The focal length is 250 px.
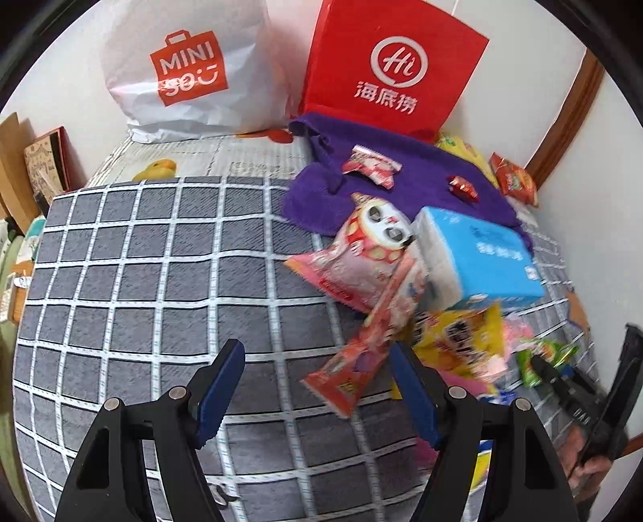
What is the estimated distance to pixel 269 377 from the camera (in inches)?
5.68

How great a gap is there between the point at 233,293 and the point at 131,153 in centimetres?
27.5

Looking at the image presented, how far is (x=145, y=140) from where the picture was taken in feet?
0.801

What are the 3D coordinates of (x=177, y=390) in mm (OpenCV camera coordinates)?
(-48, 38, 69)

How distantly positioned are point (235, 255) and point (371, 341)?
0.384ft

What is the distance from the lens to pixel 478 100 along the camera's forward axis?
0.353m

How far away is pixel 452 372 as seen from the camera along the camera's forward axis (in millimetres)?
133

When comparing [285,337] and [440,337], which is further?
[285,337]

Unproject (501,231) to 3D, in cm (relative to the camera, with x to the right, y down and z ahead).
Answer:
(19.3, -5.0, 20.2)

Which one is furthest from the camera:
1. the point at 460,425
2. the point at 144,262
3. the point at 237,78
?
the point at 237,78

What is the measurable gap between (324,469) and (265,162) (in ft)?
0.976

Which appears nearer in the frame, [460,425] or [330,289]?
[460,425]

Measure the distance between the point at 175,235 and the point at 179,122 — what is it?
18.8cm

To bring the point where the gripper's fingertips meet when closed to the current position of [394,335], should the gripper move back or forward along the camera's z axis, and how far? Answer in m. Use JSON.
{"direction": "forward", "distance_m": 0.022}

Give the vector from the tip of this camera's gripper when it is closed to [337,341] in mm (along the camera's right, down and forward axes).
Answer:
(14, 9, 38)

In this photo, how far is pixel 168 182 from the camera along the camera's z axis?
19.3 centimetres

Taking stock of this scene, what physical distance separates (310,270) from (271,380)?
0.084m

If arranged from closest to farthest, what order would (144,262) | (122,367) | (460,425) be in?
(460,425) < (122,367) < (144,262)

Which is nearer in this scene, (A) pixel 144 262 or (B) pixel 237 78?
(A) pixel 144 262

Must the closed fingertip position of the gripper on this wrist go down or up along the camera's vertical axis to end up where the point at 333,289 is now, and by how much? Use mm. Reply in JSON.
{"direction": "up", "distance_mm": 27}

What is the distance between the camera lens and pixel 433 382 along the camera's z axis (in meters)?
0.077

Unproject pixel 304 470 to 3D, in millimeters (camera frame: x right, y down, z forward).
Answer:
(-7, 112, 114)

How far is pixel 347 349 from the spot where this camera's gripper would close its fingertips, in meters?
0.034

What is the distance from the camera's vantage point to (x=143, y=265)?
16.0 centimetres

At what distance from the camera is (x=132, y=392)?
0.113 meters

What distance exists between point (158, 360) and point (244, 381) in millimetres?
60

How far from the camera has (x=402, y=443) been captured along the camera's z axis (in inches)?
5.24
